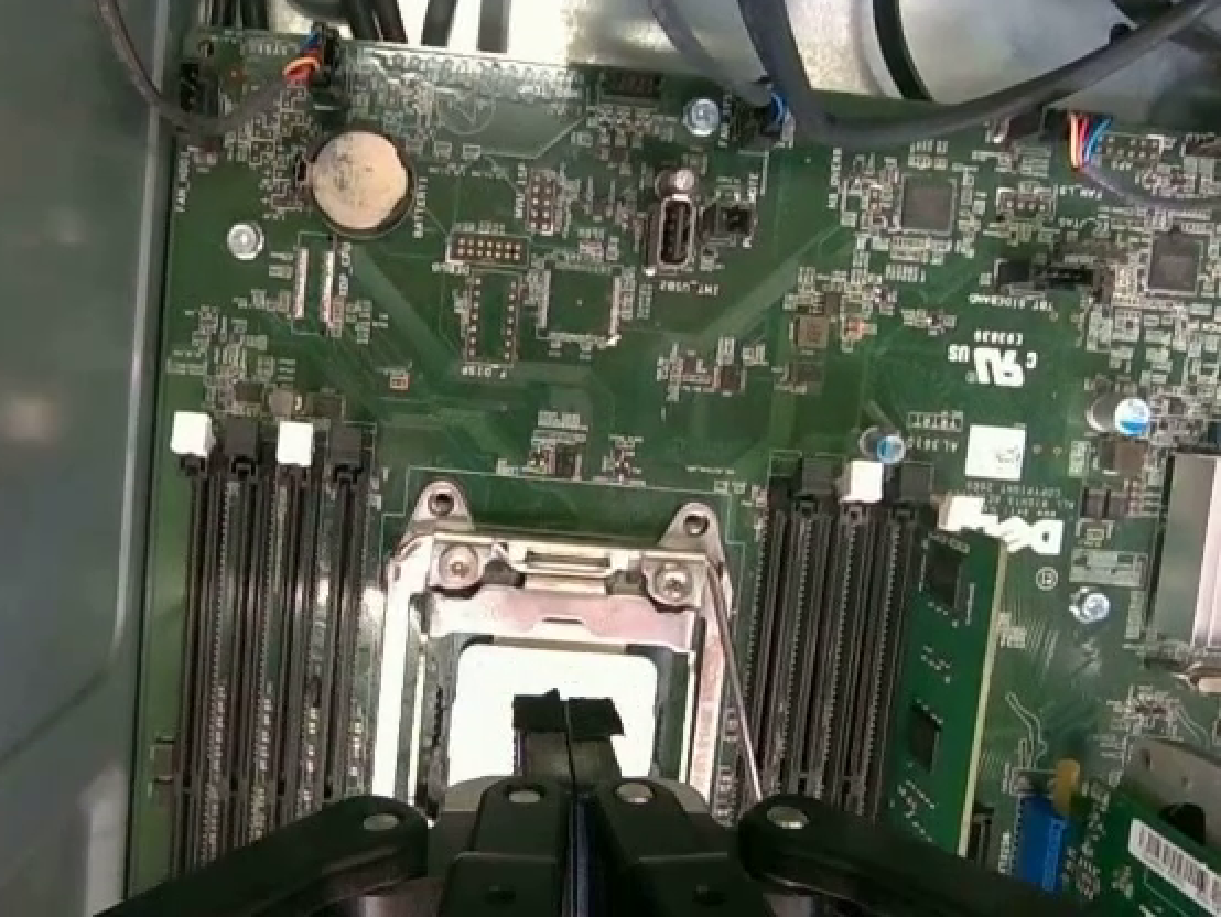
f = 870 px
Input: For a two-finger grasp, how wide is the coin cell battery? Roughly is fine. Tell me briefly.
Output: The coin cell battery is approximately 2 cm in width.
